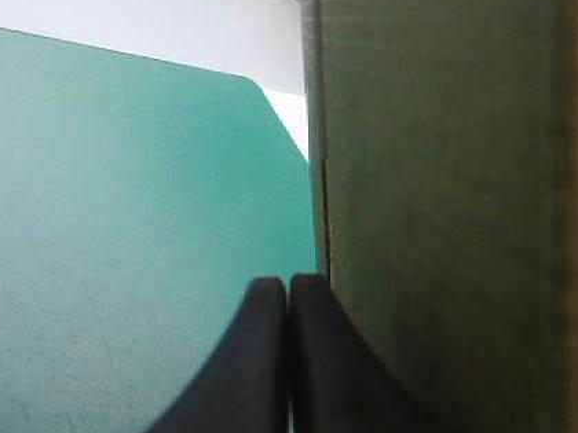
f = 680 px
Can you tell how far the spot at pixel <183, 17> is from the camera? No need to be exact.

Close to 307 cm.

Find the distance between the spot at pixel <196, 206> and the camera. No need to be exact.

72 cm.

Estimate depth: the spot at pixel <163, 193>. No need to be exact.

Close to 69 cm.

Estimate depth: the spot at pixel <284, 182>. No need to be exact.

Close to 90 cm.

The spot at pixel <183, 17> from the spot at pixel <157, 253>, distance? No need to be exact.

265 cm

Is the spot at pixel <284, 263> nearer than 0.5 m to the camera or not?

No

